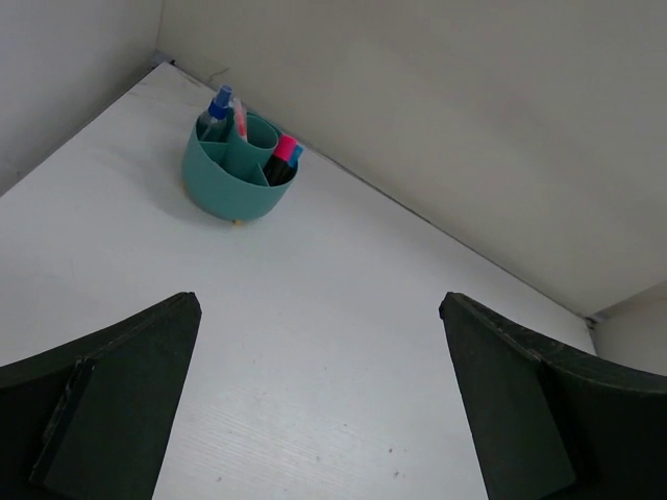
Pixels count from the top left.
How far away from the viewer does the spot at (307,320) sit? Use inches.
about 22.1 inches
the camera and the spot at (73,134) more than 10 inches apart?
yes
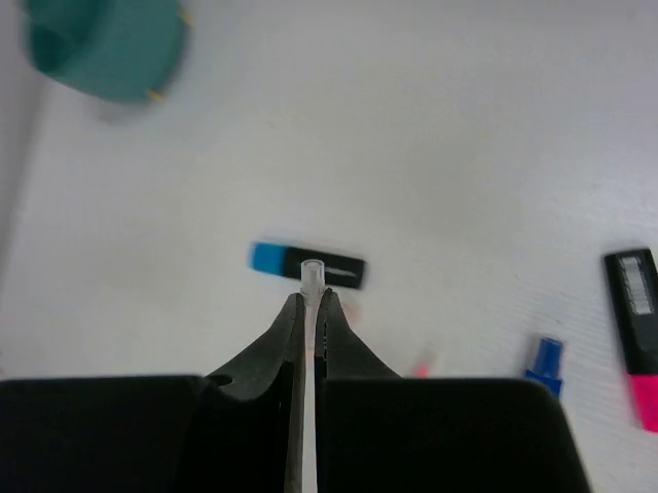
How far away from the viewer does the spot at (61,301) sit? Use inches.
about 19.7 inches
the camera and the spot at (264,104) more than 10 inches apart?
yes
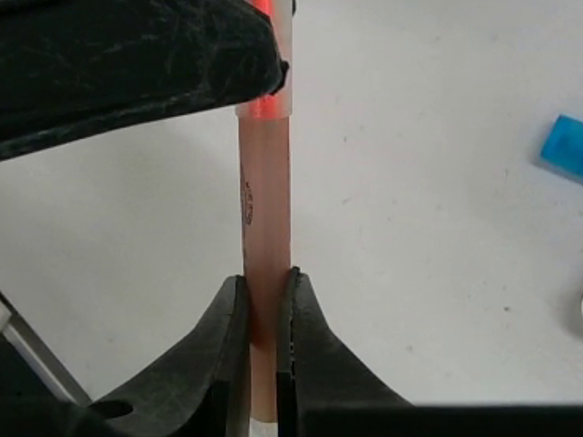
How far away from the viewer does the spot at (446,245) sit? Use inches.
about 13.6 inches
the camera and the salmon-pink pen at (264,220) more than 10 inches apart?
no
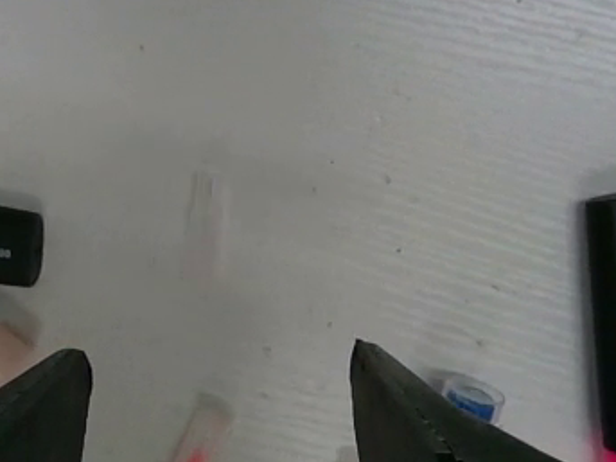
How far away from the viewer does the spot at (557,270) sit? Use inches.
about 8.3 inches
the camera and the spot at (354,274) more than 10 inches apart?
no
